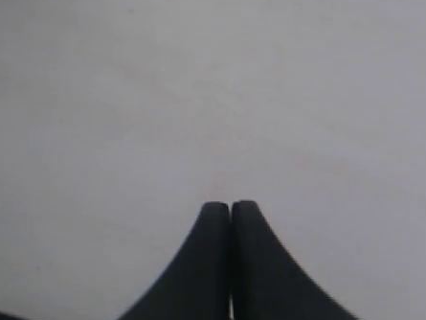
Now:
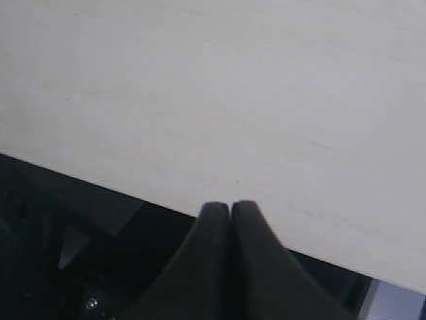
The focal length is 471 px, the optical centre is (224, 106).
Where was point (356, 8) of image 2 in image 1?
[174, 103]
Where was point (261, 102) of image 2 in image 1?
[70, 189]
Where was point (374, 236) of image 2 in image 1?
out of view
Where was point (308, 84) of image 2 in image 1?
[122, 174]
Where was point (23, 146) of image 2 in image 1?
out of view
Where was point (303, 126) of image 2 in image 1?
[113, 217]
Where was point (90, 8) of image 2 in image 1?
out of view
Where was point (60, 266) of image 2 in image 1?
out of view
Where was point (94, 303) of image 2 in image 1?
out of view
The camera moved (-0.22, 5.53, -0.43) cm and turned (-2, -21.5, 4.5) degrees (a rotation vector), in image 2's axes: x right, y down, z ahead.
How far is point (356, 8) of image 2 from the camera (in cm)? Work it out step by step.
Match in image 1: (174, 103)
Lens distortion: small
Without the rotation = (174, 103) rotated by (2, 21.5, -4.5) degrees = (353, 83)
Parallax in y = 83 − 8 = 75 px
Pixels from centre = 83 − 106 = -23 px
Depth = (focal length × move down − pixels from centre × move ahead) ÷ parallax = (471 × 5.53 − (-23) × (-0.43)) ÷ 75 = (2604.63 − 9.89) ÷ 75 = 2594.74 ÷ 75 = 34.6 cm
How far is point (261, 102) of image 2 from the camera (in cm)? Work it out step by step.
Match in image 1: (70, 189)
Lens distortion: small
Without the rotation = (70, 189) rotated by (2, 21.5, -4.5) degrees = (258, 173)
Parallax in y = 173 − 102 = 71 px
Pixels from centre = 173 − 106 = 67 px
Depth = (focal length × move down − pixels from centre × move ahead) ÷ parallax = (471 × 5.53 − 67 × (-0.43)) ÷ 71 = (2604.63 − (-28.81)) ÷ 71 = 2633.44 ÷ 71 = 37.1 cm
